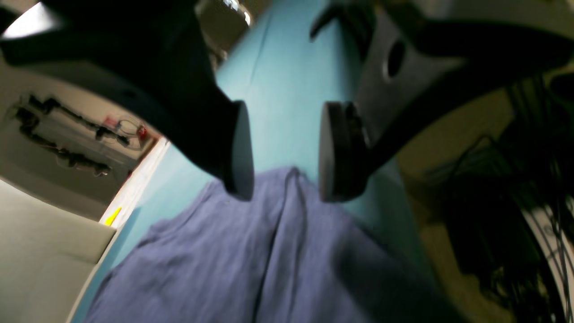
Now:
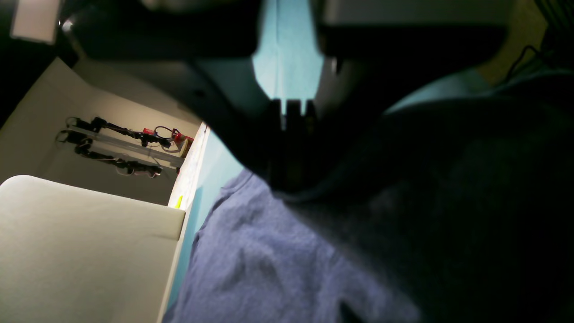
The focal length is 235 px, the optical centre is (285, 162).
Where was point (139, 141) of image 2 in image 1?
[93, 133]
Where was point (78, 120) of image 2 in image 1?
[31, 97]
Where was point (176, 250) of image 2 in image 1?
[88, 277]
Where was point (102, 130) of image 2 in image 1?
[52, 113]
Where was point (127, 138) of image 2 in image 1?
[79, 127]
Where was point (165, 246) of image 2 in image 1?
[78, 269]
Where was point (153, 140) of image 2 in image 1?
[110, 136]
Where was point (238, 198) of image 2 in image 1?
[160, 250]
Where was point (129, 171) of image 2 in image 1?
[71, 164]
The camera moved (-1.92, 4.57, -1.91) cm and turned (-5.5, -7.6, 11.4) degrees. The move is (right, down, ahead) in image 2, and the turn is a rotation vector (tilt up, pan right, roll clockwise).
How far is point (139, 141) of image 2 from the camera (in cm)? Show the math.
Match in image 1: (93, 133)
Lens distortion: small
Corrected for the turn = (93, 133) rotated by (5.5, 7.6, -11.4) degrees = (135, 146)
Disparity in y = 146 - 141 = 5 px, too small to triangulate
Depth: about 162.7 cm
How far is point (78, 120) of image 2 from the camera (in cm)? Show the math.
Match in image 1: (31, 97)
Lens distortion: small
Corrected for the turn = (31, 97) rotated by (5.5, 7.6, -11.4) degrees = (78, 126)
Disparity in y = 126 - 120 = 6 px, too small to triangulate
Depth: about 146.3 cm
